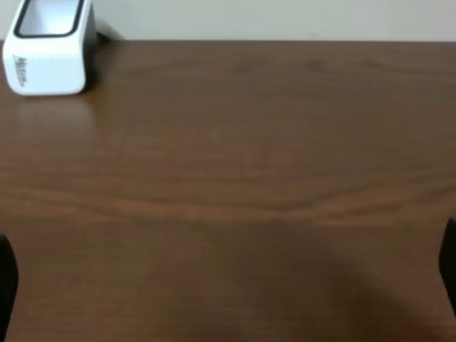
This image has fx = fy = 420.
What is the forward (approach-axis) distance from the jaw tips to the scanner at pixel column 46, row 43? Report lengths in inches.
14.5 inches.
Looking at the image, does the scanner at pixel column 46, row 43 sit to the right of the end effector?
No.
